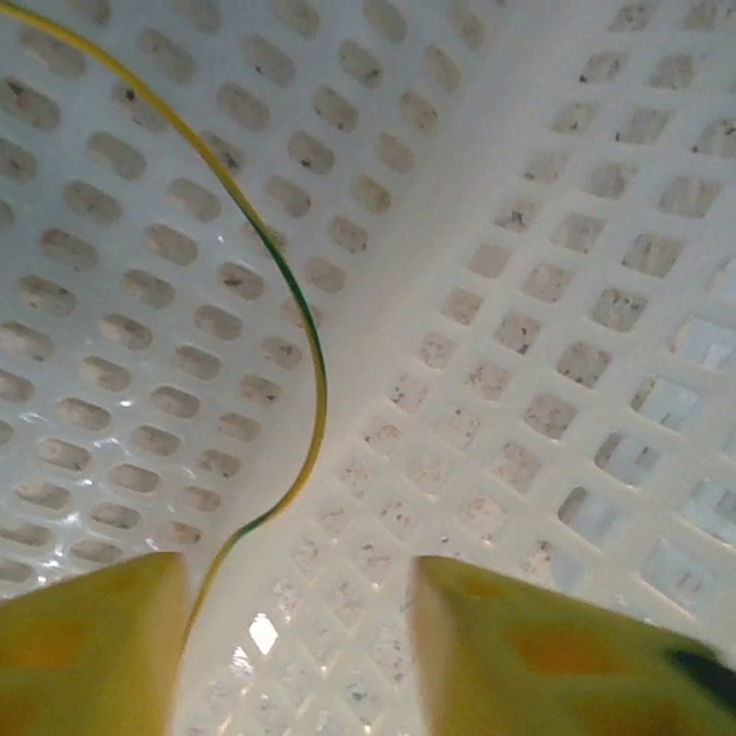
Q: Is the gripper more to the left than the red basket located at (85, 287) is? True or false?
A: Not in the image.
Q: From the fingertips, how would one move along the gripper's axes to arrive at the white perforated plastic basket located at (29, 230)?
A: Left by 4.9 cm, then up by 4.6 cm, then forward by 4.0 cm.
